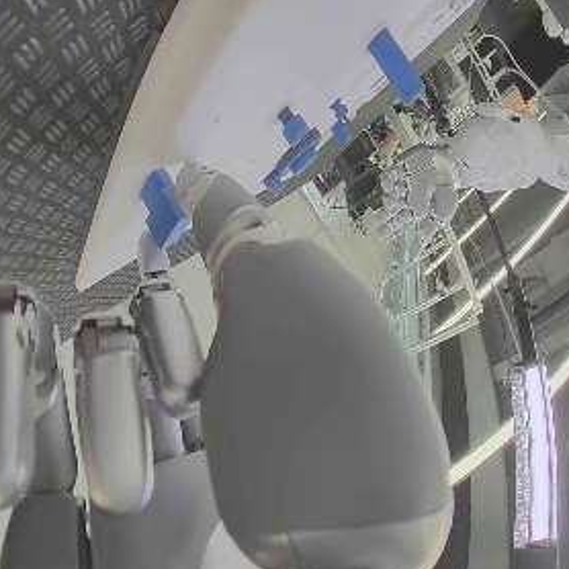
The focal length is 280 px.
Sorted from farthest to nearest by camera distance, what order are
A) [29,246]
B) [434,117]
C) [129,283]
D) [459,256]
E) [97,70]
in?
1. [459,256]
2. [434,117]
3. [129,283]
4. [29,246]
5. [97,70]

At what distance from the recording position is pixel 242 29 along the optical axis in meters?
0.06

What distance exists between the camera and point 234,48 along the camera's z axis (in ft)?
0.23

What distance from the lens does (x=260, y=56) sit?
0.268 ft

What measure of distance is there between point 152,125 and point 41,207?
0.05 metres

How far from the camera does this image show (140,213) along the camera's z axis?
0.14 meters

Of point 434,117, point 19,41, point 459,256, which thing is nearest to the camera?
point 19,41

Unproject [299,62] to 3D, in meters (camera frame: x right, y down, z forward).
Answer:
(0.009, -0.075, 0.105)

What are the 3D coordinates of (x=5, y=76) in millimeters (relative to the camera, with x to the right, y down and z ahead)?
(-62, -40, 35)

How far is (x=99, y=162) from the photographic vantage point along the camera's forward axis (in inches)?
3.52

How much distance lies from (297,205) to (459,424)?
7.664 ft

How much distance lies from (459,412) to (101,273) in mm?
3111

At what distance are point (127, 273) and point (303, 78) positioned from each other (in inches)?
7.78

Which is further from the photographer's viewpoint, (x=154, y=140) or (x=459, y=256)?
(x=459, y=256)

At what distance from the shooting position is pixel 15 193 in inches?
2.40

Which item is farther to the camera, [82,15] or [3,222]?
[3,222]

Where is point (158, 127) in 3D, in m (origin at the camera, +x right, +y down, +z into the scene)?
(-0.042, -0.044, 0.083)

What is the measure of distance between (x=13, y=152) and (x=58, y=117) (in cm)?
1.6

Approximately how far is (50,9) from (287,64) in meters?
0.09

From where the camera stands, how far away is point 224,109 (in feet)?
0.31

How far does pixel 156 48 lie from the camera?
68mm

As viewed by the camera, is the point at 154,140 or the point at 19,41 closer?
the point at 19,41

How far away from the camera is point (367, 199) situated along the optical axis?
2064mm
